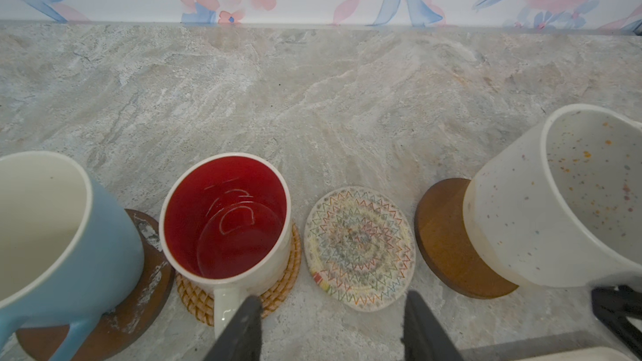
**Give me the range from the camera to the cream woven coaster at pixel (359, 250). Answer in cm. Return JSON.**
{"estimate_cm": 27.1}

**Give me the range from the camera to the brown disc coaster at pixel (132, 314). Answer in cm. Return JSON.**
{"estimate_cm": 22.4}

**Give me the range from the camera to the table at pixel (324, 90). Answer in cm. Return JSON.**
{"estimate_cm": 38.3}

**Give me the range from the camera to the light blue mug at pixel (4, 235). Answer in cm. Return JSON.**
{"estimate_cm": 18.5}

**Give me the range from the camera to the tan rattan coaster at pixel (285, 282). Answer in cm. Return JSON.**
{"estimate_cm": 25.3}

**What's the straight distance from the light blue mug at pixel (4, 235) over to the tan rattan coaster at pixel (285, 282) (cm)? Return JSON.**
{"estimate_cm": 18.9}

